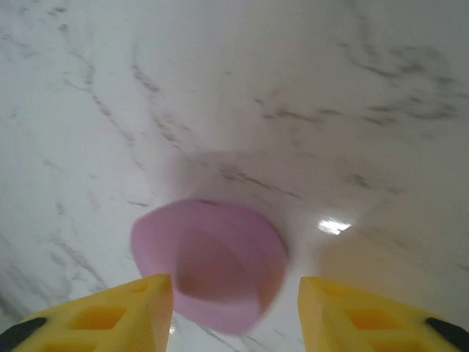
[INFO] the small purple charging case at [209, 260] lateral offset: left 0.3 inches
